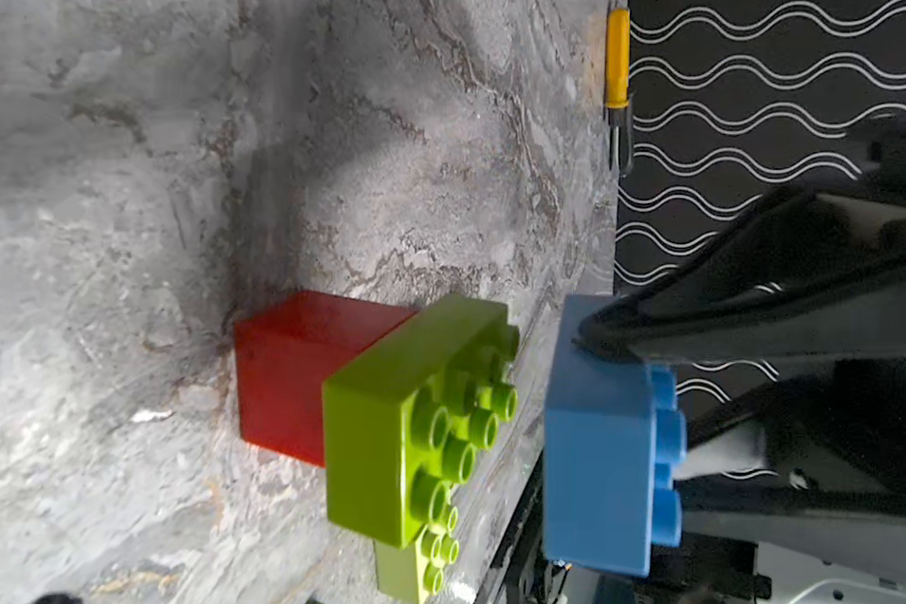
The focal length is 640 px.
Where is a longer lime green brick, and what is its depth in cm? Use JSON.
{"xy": [423, 399], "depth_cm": 13.1}
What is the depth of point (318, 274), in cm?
19.5
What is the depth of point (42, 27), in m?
0.11
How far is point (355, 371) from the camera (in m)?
0.14
